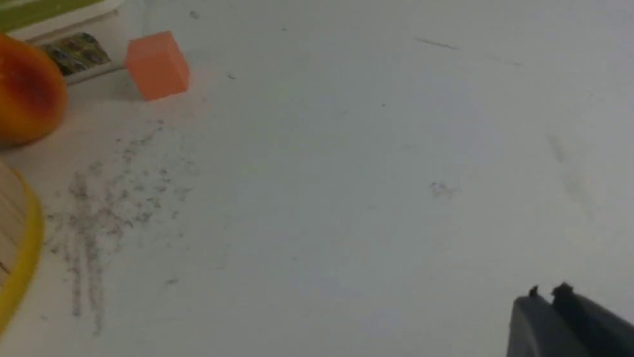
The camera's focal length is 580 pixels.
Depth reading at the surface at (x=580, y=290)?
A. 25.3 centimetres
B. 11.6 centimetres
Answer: A
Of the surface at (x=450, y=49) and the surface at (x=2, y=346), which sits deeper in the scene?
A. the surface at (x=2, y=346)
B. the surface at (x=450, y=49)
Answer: B
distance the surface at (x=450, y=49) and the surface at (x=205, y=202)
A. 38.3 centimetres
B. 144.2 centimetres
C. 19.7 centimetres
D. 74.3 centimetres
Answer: C
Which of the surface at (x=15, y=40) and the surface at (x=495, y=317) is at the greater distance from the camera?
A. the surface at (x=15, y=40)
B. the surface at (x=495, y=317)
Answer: A
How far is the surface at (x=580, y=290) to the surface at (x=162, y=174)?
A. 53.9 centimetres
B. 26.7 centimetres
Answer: B
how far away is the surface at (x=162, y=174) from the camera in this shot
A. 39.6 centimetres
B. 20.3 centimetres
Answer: A
